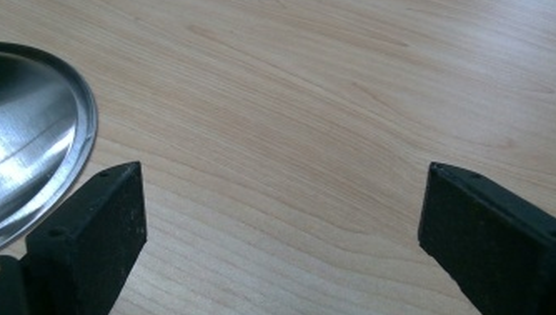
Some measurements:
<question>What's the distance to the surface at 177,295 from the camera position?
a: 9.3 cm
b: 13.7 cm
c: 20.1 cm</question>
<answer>b</answer>
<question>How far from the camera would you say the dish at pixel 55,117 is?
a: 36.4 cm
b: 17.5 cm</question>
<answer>b</answer>
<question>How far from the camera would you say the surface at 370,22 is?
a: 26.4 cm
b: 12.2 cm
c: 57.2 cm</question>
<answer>a</answer>
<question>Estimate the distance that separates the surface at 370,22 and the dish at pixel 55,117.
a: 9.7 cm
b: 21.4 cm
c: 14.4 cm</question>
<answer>b</answer>
